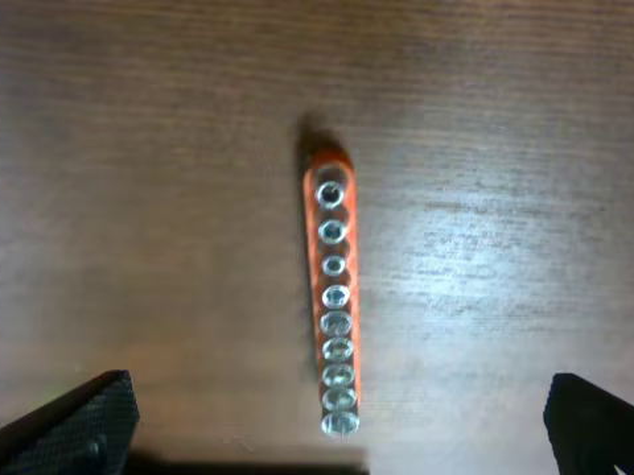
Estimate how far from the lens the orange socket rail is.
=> 5.2 inches
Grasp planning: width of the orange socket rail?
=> 0.7 inches
